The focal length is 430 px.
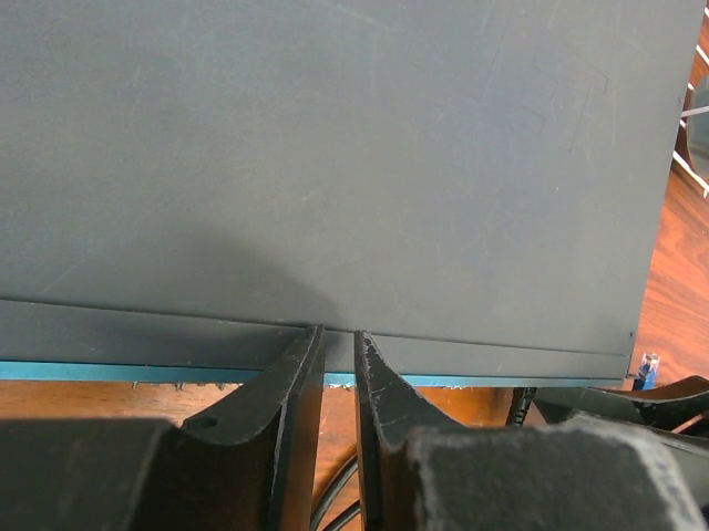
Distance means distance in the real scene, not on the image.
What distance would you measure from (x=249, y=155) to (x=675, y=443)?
232 mm

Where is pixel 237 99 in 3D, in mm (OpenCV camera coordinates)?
(-37, -51, 128)

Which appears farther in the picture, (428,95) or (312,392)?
(428,95)

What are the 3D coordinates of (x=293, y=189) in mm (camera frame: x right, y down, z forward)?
(-22, -26, 141)

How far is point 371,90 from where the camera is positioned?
152 millimetres

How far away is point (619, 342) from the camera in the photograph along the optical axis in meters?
0.27

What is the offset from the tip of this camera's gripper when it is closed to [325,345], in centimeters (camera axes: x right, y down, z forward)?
(-0.5, 0.3, 0.6)

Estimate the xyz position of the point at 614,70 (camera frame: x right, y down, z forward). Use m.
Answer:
(0.135, -0.107, 0.229)

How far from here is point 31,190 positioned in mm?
104

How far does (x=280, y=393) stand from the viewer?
8.8cm

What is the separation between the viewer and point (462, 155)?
0.586ft

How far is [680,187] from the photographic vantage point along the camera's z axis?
38.4cm

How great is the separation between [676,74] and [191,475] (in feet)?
1.11

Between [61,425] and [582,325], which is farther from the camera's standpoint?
[582,325]

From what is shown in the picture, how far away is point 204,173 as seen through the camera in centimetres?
12.5

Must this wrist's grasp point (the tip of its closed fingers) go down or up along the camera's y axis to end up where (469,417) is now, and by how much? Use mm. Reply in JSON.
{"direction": "down", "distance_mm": 68}

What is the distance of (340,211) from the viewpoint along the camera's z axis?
0.15m

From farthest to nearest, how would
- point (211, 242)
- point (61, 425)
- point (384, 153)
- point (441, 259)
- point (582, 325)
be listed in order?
point (582, 325), point (441, 259), point (384, 153), point (211, 242), point (61, 425)

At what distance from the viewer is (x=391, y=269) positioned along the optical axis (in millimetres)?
166

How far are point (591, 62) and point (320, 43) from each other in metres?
0.15

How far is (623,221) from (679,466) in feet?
0.43

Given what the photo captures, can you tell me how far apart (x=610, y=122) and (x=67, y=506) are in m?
0.27

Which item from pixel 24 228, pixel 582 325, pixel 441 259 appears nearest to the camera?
pixel 24 228

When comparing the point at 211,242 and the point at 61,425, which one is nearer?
the point at 61,425

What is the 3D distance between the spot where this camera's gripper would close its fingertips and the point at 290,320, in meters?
0.02

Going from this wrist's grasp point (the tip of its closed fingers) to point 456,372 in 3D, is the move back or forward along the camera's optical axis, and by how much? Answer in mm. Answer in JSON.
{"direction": "forward", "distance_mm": 44}

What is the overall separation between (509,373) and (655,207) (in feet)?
0.51
